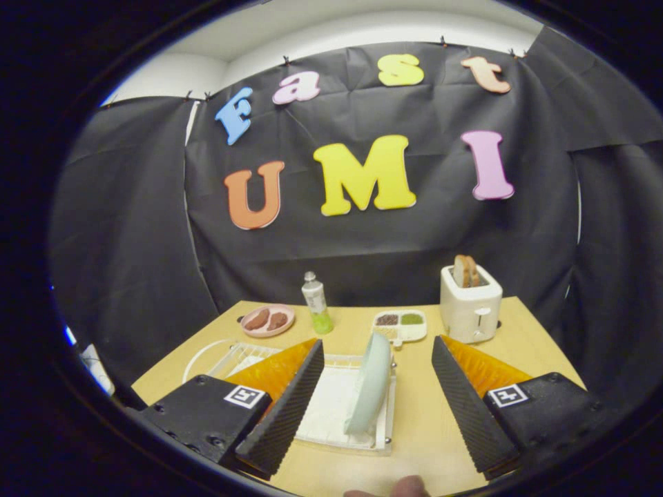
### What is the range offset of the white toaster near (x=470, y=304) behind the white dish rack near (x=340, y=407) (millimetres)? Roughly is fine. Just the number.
89

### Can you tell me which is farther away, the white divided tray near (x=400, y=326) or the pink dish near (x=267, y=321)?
pink dish

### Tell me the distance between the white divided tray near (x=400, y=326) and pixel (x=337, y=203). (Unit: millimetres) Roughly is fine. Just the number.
503

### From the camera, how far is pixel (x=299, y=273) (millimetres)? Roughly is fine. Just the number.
870

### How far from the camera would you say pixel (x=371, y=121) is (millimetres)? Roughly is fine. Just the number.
653

